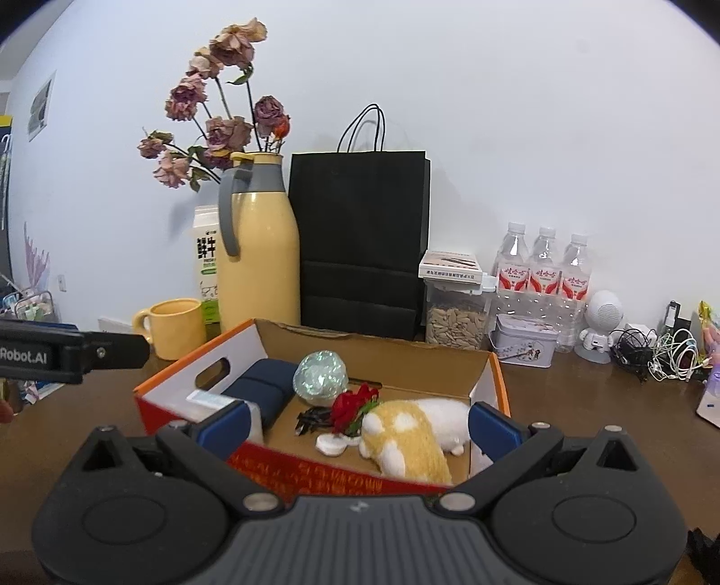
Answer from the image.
1. Guess how far the spot at x=545, y=395 is from the lens. Give it in centimetres.
approx. 42.1 cm
2. Which is further off, the spot at x=394, y=137 or the spot at x=143, y=205?
the spot at x=143, y=205
3. closer to camera: the spot at x=124, y=317 or the spot at x=425, y=274?
the spot at x=425, y=274
4. Which is closer: the spot at x=532, y=475, the spot at x=470, y=72?
the spot at x=532, y=475
